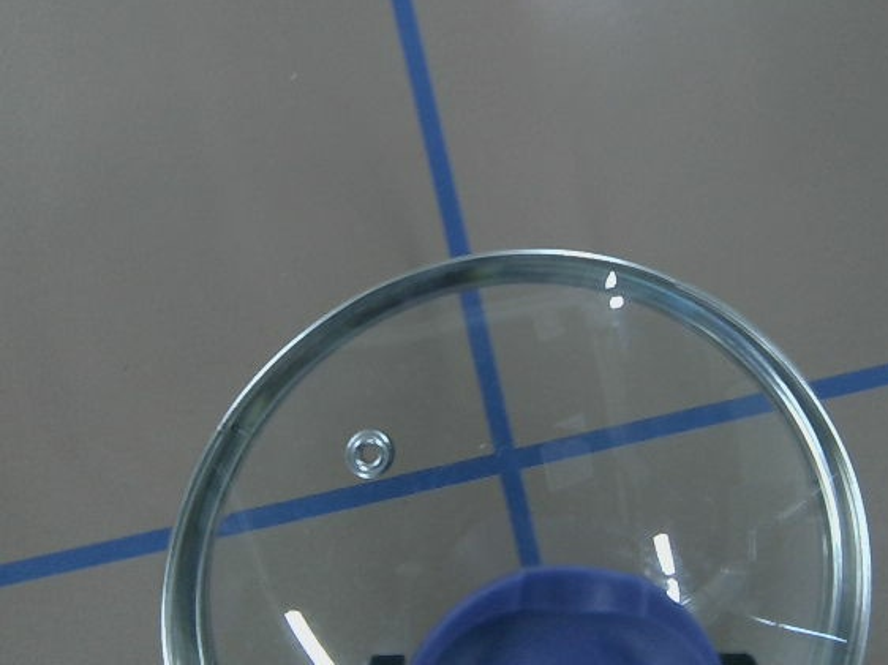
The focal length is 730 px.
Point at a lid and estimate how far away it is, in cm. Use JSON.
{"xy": [496, 416], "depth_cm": 35.3}
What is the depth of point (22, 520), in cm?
34.2
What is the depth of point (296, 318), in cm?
35.1
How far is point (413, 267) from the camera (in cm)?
35.5
